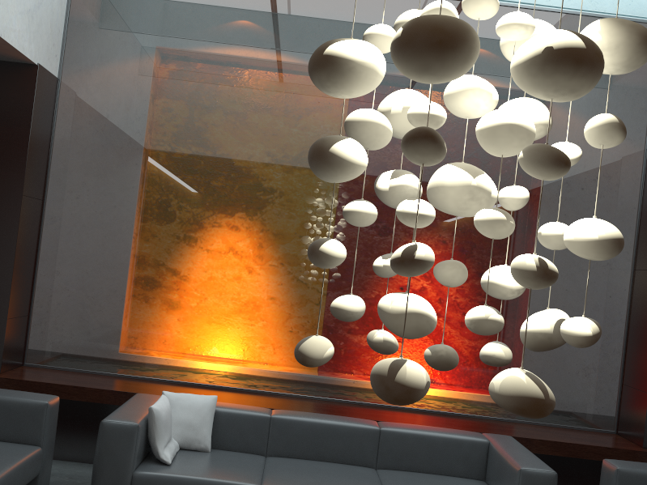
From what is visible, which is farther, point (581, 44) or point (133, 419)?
point (133, 419)

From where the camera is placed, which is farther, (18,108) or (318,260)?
(18,108)

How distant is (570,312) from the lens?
6.07 m

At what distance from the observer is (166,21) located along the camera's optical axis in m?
6.04

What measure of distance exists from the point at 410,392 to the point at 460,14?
216 inches

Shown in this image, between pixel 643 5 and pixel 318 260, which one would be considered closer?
pixel 318 260

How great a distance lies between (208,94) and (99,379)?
251 cm

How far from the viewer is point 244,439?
486cm

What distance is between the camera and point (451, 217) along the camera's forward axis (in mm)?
6062

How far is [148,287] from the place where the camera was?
19.6 ft

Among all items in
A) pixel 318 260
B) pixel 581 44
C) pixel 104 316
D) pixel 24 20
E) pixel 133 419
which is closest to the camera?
pixel 581 44

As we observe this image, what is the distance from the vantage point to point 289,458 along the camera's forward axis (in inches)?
191

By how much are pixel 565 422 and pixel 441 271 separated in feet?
16.4

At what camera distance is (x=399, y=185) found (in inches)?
67.8

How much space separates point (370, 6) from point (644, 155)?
8.64 feet

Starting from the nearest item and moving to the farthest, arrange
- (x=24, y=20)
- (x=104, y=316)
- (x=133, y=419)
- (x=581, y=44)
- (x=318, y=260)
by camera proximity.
(x=581, y=44), (x=318, y=260), (x=133, y=419), (x=24, y=20), (x=104, y=316)

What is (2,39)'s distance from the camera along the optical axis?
490 centimetres

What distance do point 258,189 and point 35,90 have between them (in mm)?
1902

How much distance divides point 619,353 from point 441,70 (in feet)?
18.1

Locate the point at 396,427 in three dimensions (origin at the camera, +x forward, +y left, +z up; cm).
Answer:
(494, -50, -128)

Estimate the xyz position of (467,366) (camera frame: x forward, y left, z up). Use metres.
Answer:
(6.03, -1.21, -1.04)

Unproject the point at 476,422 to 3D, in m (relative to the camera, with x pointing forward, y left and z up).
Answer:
(5.83, -1.24, -1.46)

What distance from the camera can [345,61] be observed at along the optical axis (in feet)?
4.44
